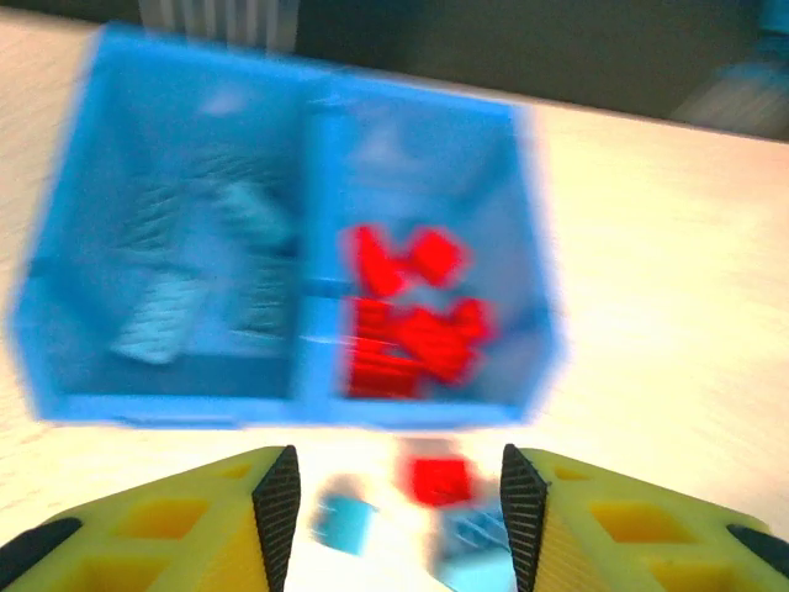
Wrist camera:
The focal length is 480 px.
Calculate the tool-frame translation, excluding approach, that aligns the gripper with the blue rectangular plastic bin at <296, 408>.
left by 64 mm and down by 120 mm
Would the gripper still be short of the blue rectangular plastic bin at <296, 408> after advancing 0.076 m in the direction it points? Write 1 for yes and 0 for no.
1
